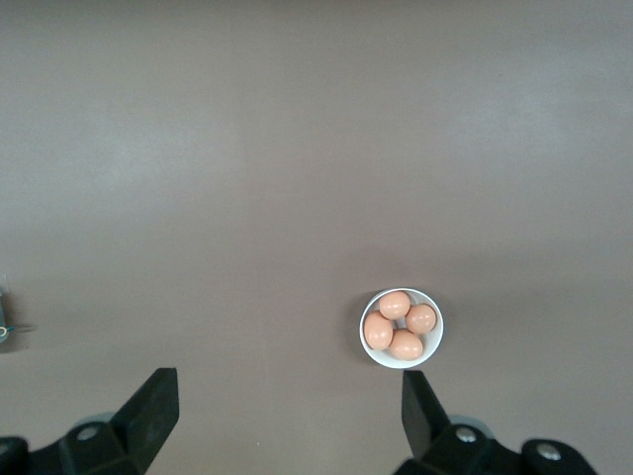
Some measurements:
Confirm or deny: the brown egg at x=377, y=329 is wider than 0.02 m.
yes
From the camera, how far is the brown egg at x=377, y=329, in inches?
20.9
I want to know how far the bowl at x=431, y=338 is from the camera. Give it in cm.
53.7
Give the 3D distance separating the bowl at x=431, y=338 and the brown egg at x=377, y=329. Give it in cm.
8.0
